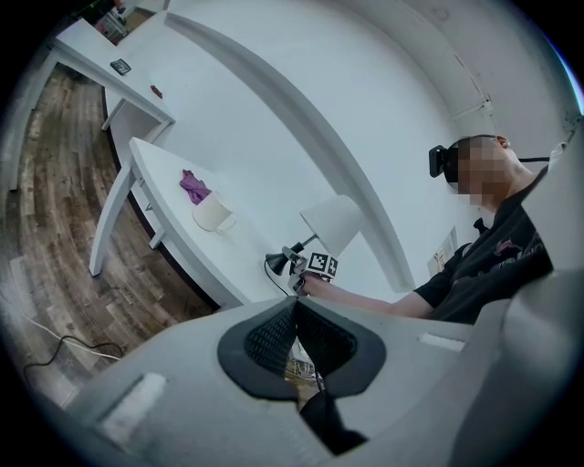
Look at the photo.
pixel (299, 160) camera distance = 84 cm.
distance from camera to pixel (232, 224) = 54 cm.
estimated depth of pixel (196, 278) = 87 cm.
